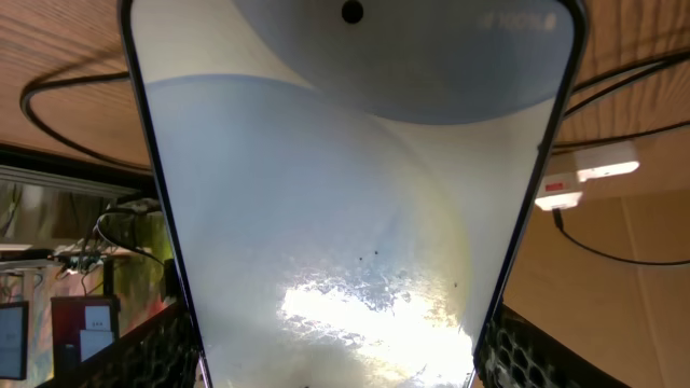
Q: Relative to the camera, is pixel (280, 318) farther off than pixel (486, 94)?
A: yes
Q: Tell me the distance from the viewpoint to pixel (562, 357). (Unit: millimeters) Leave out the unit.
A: 64
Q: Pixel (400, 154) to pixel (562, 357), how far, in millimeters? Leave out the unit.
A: 48
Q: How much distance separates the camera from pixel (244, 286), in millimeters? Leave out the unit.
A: 79
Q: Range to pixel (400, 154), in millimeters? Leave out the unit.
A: 66
